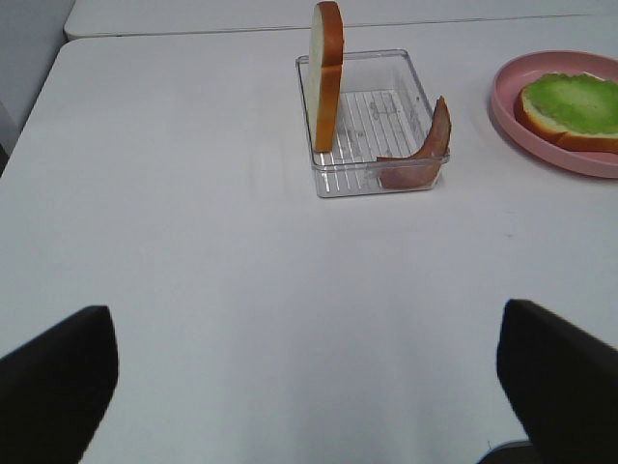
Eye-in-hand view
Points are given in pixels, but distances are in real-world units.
[INFO] measured distance point column 76, row 180 to point column 555, row 237: 48.2 centimeters
[INFO] pixel of the plate: column 541, row 146
[INFO] point column 428, row 370 z-depth: 37.0 centimeters
